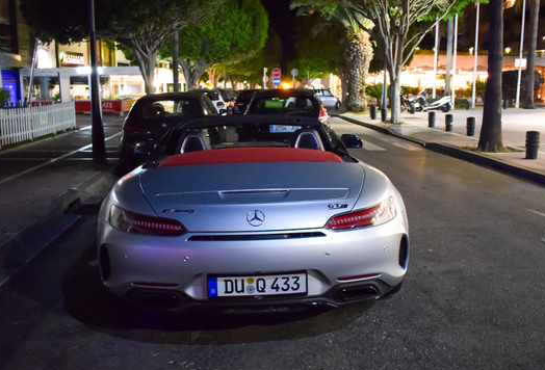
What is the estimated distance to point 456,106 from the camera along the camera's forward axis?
3979 cm

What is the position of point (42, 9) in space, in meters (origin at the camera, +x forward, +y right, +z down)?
(25.02, -9.59, -7.29)

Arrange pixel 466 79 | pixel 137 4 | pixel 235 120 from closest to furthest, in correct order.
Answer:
pixel 235 120 → pixel 137 4 → pixel 466 79

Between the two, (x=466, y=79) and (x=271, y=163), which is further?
(x=466, y=79)

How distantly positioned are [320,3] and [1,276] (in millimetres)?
26464

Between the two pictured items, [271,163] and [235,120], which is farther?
[235,120]

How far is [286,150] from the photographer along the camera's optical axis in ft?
15.4

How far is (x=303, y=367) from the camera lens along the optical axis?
339cm

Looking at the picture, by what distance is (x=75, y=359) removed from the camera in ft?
11.6

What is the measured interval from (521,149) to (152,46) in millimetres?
22455

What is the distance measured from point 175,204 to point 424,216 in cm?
471

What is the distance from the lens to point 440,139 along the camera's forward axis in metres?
17.9

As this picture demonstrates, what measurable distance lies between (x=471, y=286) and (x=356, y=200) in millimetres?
1822

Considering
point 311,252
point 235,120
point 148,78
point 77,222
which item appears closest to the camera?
point 311,252

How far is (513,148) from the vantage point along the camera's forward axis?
49.2 ft

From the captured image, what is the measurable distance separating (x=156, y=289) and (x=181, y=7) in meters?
26.7

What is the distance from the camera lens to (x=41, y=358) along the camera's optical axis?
3.56m

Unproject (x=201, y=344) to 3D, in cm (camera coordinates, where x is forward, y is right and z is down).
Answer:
(372, -44, 100)

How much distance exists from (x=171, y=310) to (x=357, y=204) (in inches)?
49.5

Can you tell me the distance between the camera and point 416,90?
163 feet

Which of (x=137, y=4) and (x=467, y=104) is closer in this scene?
(x=137, y=4)

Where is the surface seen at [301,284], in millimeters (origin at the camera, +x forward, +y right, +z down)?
(3437, 165, 571)

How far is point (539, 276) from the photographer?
16.6 feet
